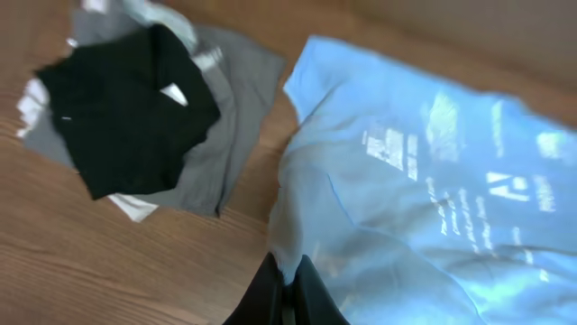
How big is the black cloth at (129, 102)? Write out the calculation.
Real size: about 20.1 cm
Opposite edges: (101, 44), (170, 188)
Apparent size = sqrt((170 - 101)^2 + (188 - 44)^2) = 160 px
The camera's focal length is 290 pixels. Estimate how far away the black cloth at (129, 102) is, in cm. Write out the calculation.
Distance = focal length * real size / apparent size = 290 * 20.1 / 160 = 36.4 cm
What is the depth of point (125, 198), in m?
0.41
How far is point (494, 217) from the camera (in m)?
0.43
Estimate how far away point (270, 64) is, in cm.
44.3
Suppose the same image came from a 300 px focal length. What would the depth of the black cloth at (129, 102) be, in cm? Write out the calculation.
Distance = focal length * real size / apparent size = 300 * 20.1 / 160 = 37.7 cm
